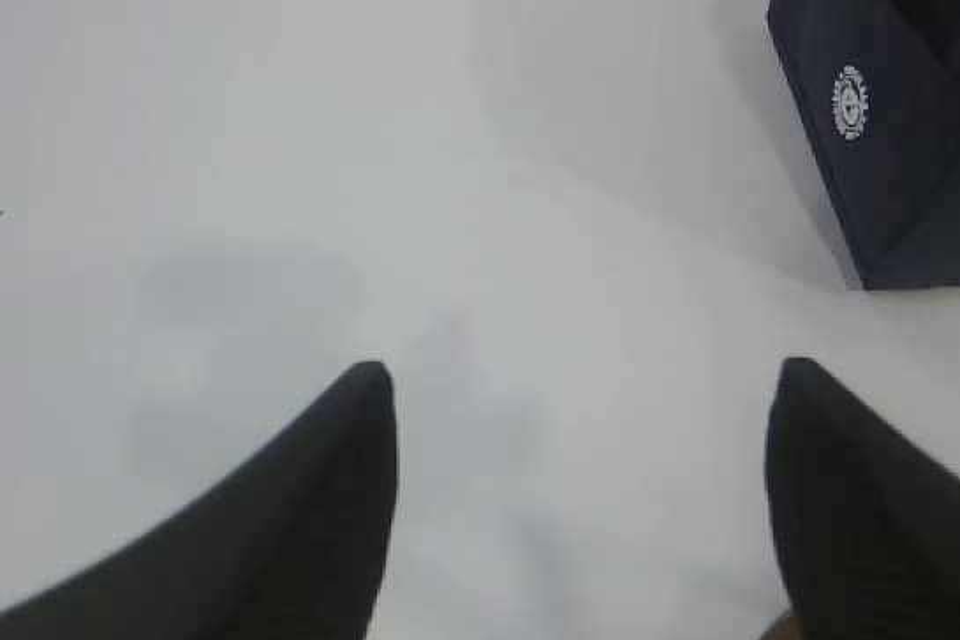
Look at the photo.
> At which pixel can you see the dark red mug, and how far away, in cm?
I can't find the dark red mug in this picture.
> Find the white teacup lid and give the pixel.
I can't tell, because I don't see any white teacup lid.
